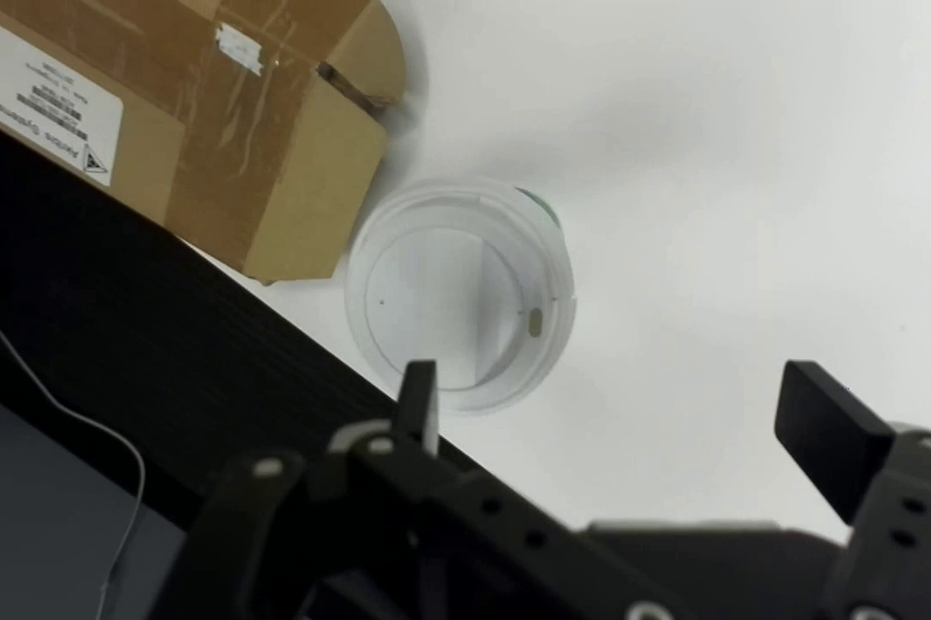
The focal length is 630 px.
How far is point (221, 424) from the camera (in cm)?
141.5
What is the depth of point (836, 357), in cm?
32.9
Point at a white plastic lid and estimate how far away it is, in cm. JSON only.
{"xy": [460, 274], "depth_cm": 23.3}
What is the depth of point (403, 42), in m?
0.314
